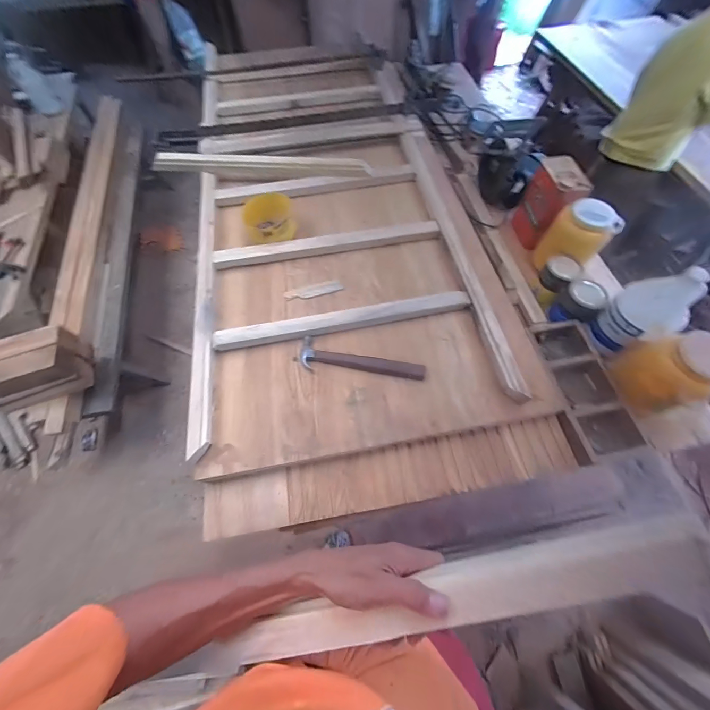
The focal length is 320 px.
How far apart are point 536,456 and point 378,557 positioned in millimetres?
633

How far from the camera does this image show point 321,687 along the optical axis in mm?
327

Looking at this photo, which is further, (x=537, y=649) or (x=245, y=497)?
(x=537, y=649)

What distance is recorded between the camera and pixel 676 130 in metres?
1.775

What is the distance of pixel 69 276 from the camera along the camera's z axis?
1762mm

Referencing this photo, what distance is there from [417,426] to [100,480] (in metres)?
1.886

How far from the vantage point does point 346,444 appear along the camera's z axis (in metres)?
0.754

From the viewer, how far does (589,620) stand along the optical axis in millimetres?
1432

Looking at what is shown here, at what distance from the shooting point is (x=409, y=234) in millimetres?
1022

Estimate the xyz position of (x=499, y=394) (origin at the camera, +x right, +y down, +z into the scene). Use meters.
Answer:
(0.364, 0.098, 0.799)

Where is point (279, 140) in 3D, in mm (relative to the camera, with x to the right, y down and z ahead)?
(-302, -864, 1277)

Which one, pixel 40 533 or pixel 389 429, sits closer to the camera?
pixel 389 429

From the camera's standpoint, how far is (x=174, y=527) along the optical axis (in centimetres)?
164.3

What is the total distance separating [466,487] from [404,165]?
1193mm

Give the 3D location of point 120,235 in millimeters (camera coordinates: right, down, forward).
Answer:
(-1480, -752, 2005)

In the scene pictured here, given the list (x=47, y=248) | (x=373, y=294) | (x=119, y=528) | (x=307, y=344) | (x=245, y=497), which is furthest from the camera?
(x=47, y=248)

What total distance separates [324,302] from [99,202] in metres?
2.084

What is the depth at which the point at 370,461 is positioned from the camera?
2.567 feet

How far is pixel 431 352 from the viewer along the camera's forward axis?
2.810 ft

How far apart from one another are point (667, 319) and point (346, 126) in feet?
4.229

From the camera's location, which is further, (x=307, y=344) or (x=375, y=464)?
(x=307, y=344)

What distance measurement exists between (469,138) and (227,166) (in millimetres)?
1063

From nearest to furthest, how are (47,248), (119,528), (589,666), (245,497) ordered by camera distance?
(245,497) < (589,666) < (119,528) < (47,248)
